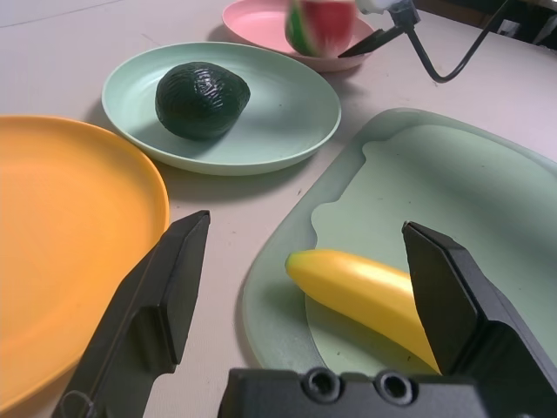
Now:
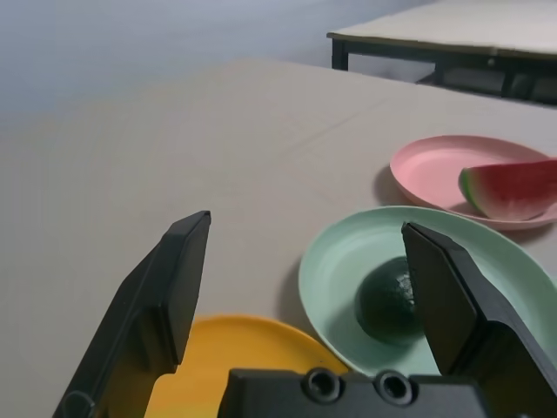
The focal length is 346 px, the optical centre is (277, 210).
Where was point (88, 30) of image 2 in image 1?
out of view
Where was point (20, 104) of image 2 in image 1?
out of view
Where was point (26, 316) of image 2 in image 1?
out of view
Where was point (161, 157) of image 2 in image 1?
out of view
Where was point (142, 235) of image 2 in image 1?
out of view
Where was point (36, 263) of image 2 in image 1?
out of view
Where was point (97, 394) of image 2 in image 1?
on the gripper
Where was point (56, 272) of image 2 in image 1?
out of view
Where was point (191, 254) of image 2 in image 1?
on the gripper
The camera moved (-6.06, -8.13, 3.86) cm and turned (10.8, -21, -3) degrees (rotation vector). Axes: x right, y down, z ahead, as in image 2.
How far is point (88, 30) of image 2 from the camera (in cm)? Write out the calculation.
In image 1: out of view, so can't triangulate
Depth by eye ≈ 71.8 cm
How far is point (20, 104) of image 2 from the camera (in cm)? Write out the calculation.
In image 1: out of view, so can't triangulate
Depth by eye ≈ 68.3 cm
